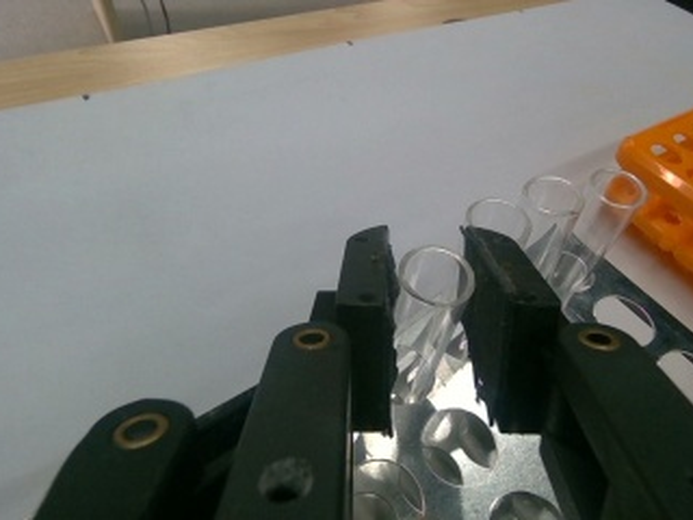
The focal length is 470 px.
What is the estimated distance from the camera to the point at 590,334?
7.0cm

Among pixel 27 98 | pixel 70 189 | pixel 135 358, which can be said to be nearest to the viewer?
pixel 135 358

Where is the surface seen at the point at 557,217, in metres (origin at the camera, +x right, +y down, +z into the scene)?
(0.044, -0.009, 0.094)

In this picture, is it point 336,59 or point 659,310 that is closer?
point 659,310

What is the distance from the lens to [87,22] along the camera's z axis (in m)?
1.79

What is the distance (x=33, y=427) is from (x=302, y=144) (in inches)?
7.96

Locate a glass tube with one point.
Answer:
[429, 315]

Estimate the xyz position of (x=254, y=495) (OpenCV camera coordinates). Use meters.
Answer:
(-0.009, 0.024, 0.048)

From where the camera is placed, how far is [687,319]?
0.23m

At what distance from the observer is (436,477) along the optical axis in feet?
0.31

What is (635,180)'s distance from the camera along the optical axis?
24.8 cm

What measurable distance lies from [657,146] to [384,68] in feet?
0.68

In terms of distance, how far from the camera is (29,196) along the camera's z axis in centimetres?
25.9

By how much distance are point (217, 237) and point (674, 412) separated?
0.734 feet

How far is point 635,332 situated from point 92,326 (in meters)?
0.21

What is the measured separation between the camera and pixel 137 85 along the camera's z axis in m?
0.33

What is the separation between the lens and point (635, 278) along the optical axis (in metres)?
0.25

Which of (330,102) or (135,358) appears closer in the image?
(135,358)
